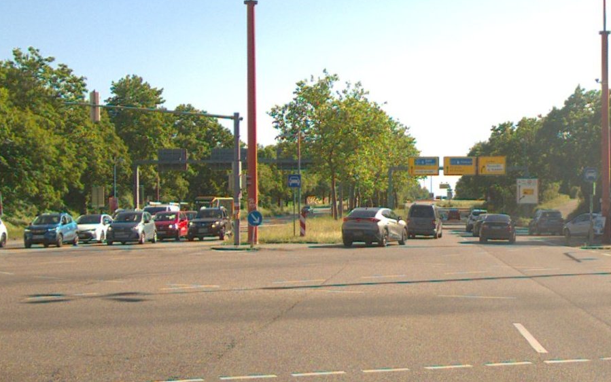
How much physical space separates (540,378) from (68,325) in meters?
7.32

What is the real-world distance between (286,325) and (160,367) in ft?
13.2

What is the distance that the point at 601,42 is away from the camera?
5397 centimetres

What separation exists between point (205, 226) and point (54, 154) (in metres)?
27.8

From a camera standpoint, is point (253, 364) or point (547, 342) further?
point (547, 342)

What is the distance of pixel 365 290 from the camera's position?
21.0 meters

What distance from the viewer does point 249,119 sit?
159ft

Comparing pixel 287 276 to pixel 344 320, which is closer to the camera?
pixel 344 320

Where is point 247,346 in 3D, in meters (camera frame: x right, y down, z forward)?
(-0.67, 1.72, 12.87)

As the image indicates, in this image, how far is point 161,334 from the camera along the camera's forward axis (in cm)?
1401

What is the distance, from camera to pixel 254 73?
159 ft

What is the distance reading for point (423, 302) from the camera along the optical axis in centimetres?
1841

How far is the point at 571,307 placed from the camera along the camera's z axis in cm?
1734

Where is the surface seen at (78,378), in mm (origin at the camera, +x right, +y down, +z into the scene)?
(-2151, 1702, 10727)

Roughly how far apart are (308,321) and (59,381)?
5.62 meters

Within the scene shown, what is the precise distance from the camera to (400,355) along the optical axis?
38.9 feet

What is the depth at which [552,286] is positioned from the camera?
22072mm

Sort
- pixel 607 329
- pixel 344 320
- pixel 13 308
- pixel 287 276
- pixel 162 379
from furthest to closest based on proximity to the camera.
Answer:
pixel 287 276 > pixel 13 308 > pixel 344 320 > pixel 607 329 > pixel 162 379

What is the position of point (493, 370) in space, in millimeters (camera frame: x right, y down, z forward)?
(1869, 1700, 10779)

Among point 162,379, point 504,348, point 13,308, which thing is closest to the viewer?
point 162,379

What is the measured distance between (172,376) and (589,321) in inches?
276

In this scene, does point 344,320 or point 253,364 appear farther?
point 344,320

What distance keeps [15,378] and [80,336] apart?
10.7ft
